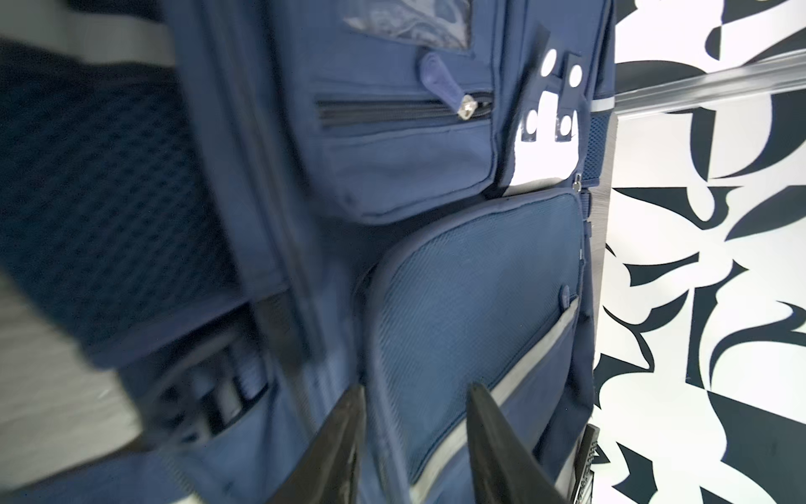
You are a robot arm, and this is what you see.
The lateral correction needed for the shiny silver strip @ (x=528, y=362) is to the right.
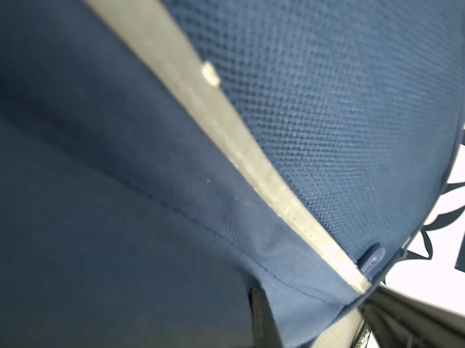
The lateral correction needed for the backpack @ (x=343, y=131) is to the right.
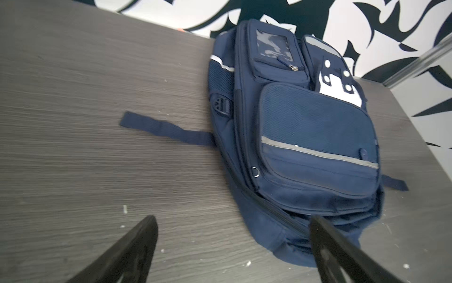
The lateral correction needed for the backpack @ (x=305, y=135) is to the right.
